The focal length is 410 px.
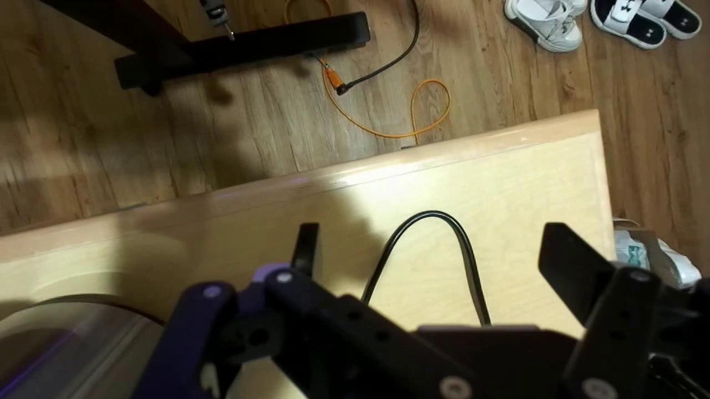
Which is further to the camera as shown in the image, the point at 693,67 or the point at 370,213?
the point at 693,67

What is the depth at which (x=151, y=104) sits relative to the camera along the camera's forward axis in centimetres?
114.8

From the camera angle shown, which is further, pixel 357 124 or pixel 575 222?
pixel 357 124

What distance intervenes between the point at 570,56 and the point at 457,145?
41.14 inches

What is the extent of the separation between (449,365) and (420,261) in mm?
400

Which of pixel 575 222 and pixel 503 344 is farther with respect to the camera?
pixel 575 222

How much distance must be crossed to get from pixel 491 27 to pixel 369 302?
1058 mm

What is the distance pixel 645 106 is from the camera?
4.312ft

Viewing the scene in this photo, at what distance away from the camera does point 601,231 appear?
48.2 cm

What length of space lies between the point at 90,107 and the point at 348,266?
105.2cm

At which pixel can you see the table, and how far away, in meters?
[527,194], 0.469 meters

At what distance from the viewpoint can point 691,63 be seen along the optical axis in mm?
1318

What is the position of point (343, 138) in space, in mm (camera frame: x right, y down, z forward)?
(-42, -185, 1206)

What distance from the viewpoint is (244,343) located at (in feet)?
0.372

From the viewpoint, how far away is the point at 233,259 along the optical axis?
17.65 inches

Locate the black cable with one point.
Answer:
(434, 214)

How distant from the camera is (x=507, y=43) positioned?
123.3cm

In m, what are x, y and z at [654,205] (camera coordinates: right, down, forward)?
(0.990, 0.017, 1.358)

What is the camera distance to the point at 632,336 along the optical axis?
0.283ft
